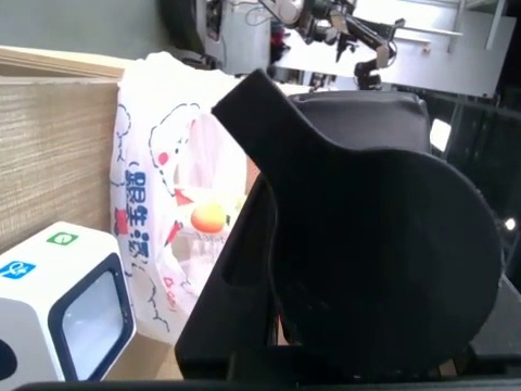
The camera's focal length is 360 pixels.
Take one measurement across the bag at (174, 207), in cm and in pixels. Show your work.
Real size ≈ 32.4 cm
Edges: (161, 340), (188, 68)
Size in pixels = √((188 - 161)² + (340 - 68)²) = 273 px
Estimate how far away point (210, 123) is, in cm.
47.2
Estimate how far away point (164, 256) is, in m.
0.37
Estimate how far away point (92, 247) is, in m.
0.28
